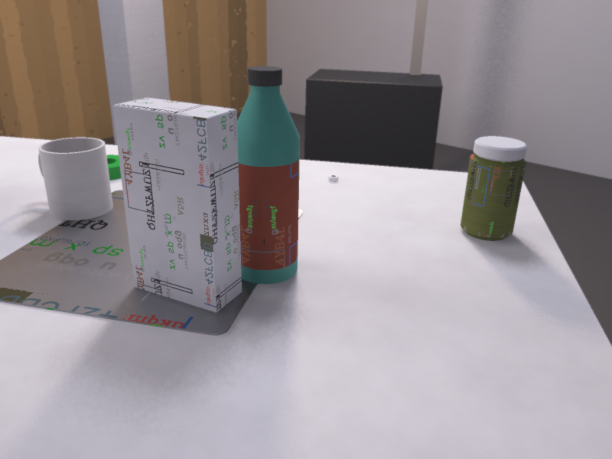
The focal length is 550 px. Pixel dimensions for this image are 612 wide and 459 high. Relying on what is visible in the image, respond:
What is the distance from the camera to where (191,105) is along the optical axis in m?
0.446

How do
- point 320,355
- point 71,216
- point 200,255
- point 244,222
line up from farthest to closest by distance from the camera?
point 71,216
point 244,222
point 200,255
point 320,355

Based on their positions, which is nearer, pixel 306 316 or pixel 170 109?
pixel 170 109

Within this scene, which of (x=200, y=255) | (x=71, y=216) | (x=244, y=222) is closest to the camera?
(x=200, y=255)

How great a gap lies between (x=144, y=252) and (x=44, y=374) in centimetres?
13.2

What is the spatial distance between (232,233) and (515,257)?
31.7 cm

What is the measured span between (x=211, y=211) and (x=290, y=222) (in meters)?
0.095

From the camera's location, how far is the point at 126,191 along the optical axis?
0.471 meters

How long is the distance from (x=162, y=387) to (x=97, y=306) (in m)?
0.131

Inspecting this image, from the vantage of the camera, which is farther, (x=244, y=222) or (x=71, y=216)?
(x=71, y=216)

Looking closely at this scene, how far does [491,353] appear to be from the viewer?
434 millimetres

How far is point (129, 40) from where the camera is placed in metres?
2.252

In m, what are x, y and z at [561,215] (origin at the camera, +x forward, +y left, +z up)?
(2.698, -1.264, 0.070)

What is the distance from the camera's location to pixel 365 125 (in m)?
2.479

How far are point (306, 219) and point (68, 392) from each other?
361 millimetres

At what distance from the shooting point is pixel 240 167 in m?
0.484

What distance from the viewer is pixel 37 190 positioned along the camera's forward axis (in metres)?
0.748

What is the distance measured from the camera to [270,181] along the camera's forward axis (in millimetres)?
482

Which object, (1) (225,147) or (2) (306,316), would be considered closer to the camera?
(1) (225,147)

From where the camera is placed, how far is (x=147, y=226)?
47.5 centimetres

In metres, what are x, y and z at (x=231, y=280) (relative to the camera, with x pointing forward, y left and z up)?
(0.486, 0.066, -0.045)

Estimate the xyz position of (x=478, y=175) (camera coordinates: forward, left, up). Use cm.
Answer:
(60.7, -19.2, 6.0)

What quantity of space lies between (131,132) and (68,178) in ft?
0.757
